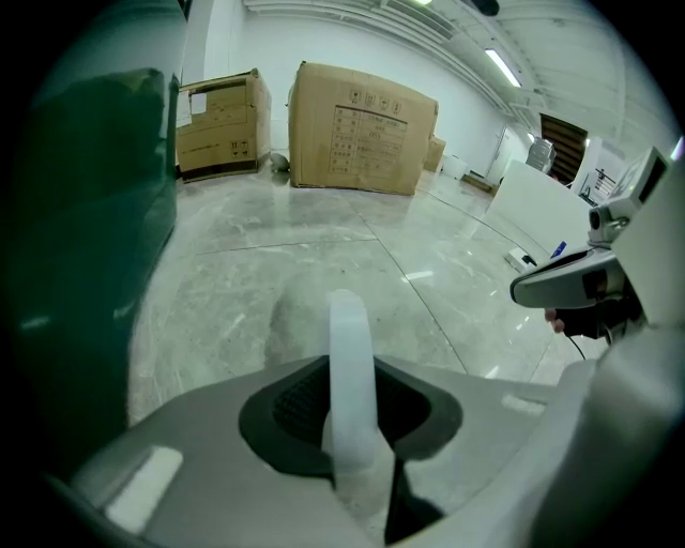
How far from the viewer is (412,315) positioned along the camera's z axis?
0.747 feet

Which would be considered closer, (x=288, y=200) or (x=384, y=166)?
(x=288, y=200)

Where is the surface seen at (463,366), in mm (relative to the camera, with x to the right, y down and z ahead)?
(162, 121, 176)

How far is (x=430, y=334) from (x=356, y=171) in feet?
1.988

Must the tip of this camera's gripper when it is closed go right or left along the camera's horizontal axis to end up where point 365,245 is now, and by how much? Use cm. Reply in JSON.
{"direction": "right", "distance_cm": 3.5}

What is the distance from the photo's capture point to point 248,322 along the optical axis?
0.183 metres

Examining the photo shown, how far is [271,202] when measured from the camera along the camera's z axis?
43.9 centimetres

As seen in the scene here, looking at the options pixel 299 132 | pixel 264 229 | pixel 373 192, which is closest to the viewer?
pixel 264 229

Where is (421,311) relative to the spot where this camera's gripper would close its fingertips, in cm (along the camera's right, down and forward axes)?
(10.9, -0.1, 12.4)

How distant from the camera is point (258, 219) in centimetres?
35.9

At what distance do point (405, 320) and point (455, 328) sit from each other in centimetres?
8.9

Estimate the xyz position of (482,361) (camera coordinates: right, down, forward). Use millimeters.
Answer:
(203, 124, 182)

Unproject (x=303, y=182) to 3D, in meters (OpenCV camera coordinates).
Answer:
(-0.155, -0.357, 0.546)

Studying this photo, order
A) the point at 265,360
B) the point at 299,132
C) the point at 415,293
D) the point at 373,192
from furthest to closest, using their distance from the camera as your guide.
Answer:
1. the point at 373,192
2. the point at 299,132
3. the point at 415,293
4. the point at 265,360

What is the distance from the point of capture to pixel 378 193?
2.102 feet

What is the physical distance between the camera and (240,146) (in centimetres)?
59.1

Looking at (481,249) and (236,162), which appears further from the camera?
(236,162)

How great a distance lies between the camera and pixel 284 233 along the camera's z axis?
329 millimetres

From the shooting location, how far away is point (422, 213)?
0.550 m

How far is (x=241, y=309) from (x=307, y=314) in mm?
91

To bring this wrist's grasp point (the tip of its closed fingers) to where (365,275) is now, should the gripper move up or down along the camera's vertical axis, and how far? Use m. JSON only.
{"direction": "up", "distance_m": 0.057}

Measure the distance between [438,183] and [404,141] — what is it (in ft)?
3.673

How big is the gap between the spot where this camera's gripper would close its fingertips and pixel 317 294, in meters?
0.132

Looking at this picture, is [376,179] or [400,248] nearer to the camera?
[400,248]

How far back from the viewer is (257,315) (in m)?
0.192

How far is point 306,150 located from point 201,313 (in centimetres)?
56.5

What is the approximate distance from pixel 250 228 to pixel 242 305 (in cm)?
21.1
